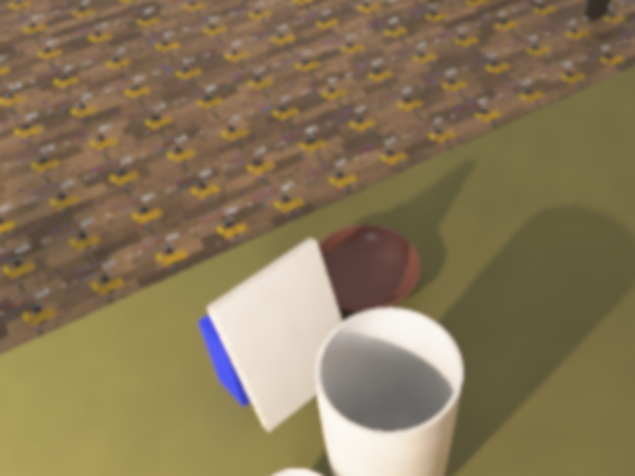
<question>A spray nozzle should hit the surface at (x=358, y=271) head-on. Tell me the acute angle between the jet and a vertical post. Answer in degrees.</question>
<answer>1 degree</answer>
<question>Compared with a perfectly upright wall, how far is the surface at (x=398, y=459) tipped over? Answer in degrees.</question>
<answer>1 degree</answer>
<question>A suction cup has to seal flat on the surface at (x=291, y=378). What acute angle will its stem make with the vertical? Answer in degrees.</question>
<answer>74 degrees</answer>
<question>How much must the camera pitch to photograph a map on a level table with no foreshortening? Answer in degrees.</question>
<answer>41 degrees</answer>
